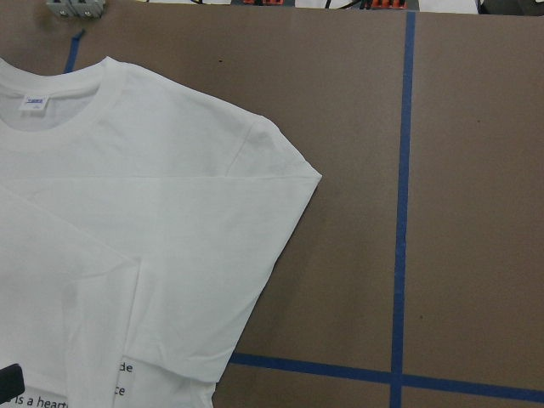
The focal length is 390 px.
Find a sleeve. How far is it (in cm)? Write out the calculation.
Pixel: (227, 225)
Endpoints: (147, 361), (268, 121)
Apparent span = sqrt((268 - 147)**2 + (361 - 121)**2) = 269 px
Actual span ~ 27.5 cm
Distance from the camera = focal length * actual span / apparent span = 390 * 27.5 / 269 = 39.9 cm
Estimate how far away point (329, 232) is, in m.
0.398
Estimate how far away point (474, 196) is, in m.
0.396
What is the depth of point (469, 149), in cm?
41.0
